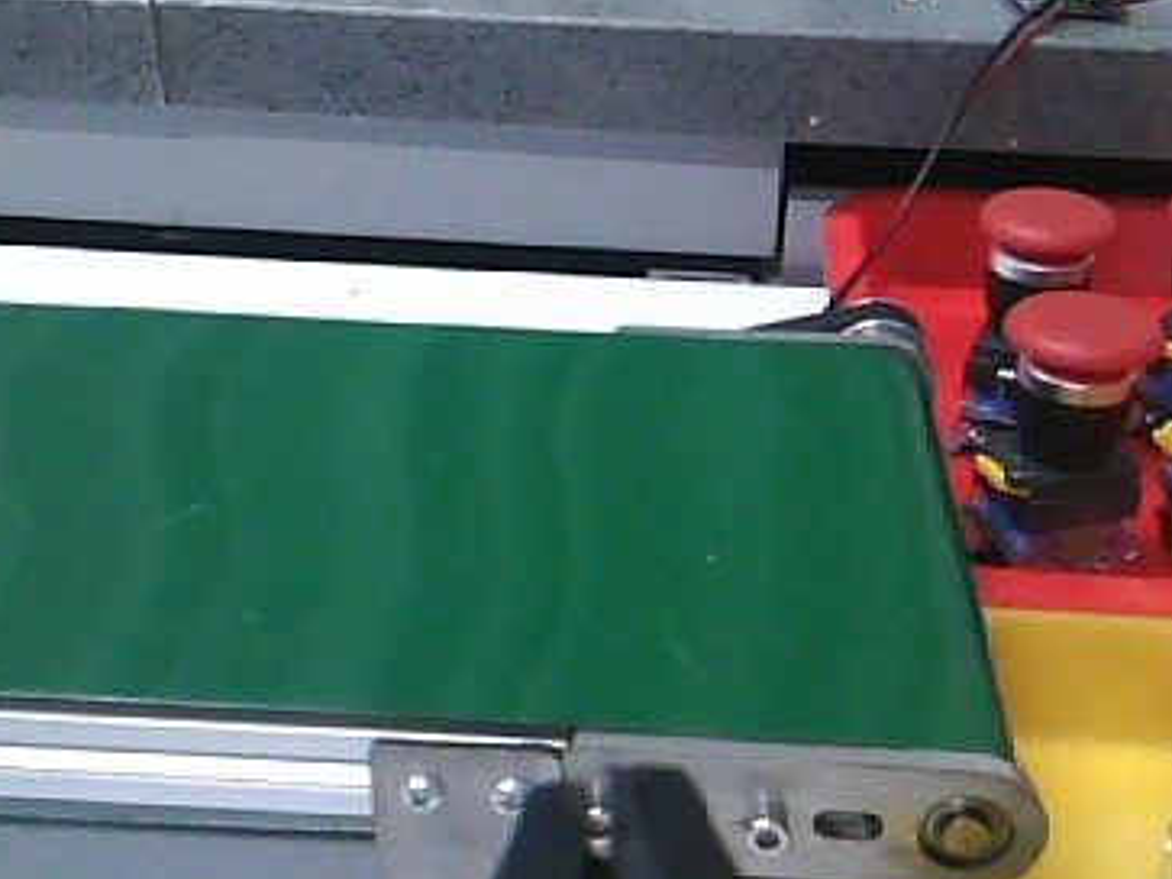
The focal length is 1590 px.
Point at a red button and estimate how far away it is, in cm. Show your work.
Location: (1079, 334)
Edges: (1008, 337), (1160, 337)
Apparent span = 1160 - 1008 = 152 px
Real span ~ 3.5 cm
Depth = focal length * real span / apparent span = 1590 * 3.5 / 152 = 36.6 cm
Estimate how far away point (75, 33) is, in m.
0.547
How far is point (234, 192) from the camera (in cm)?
59.1
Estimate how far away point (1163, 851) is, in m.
0.330
